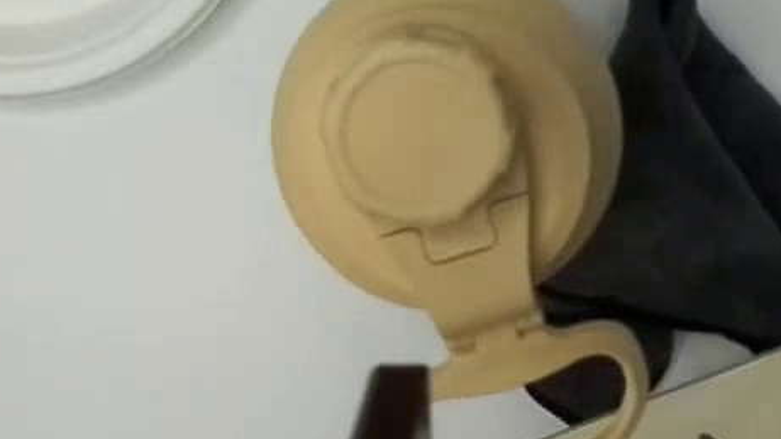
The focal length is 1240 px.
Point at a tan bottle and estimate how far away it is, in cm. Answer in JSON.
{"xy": [443, 100], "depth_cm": 24.7}
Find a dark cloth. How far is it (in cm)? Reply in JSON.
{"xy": [729, 244], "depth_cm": 47.1}
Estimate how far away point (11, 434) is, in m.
0.538
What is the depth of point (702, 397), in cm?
40.3
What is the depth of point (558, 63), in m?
0.272
